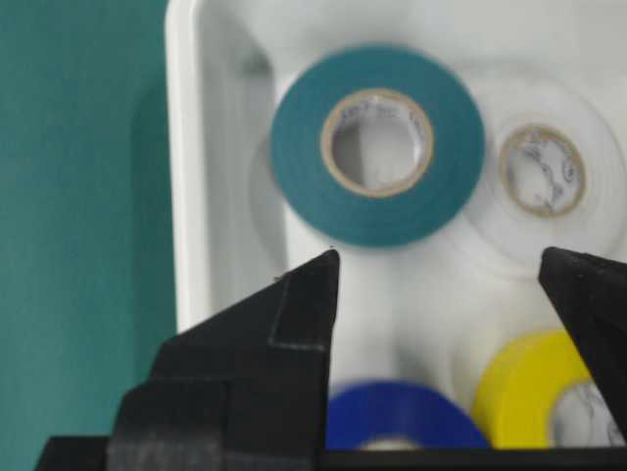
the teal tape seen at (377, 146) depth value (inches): 9.6
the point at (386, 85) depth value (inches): 8.8
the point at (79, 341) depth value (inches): 8.3
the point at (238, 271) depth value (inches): 8.7
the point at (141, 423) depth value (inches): 3.3
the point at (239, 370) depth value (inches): 3.7
